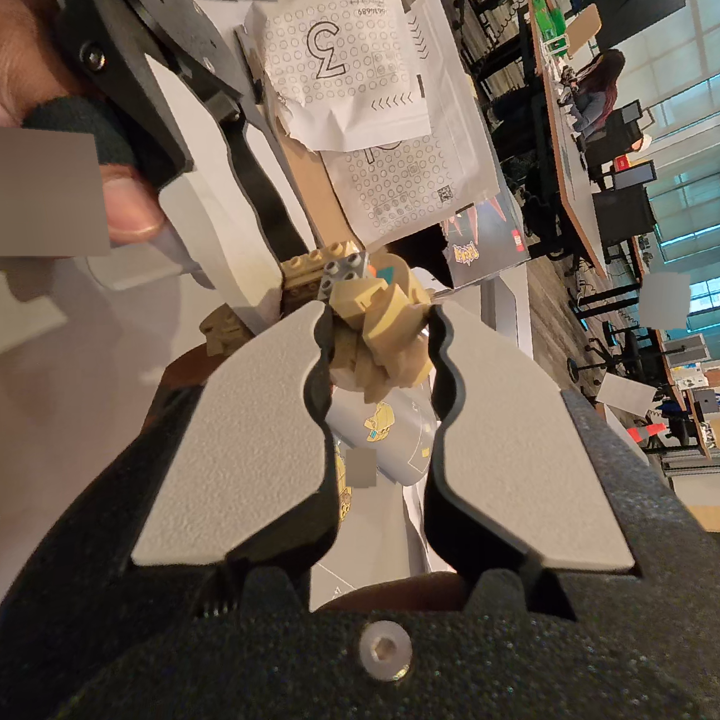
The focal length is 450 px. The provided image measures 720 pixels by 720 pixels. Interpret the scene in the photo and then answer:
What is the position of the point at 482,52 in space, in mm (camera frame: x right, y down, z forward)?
(1153, -2893, 4015)

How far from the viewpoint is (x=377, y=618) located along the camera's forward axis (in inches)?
2.15

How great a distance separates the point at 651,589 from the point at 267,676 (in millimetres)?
50

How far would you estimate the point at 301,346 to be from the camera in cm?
10.6

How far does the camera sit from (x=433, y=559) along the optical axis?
38.4cm

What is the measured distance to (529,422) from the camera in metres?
0.085

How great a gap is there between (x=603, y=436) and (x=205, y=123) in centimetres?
15.1

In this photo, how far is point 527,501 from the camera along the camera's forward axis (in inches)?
2.78

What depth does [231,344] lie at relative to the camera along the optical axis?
0.159m

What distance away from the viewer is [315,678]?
4.9cm

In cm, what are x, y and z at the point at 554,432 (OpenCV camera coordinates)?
(3.6, 1.3, 8.2)

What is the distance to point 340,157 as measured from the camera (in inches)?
15.63

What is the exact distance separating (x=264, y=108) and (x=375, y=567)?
0.369 meters

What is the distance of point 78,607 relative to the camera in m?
0.060

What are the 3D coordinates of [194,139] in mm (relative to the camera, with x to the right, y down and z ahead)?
(-50, -68, 138)
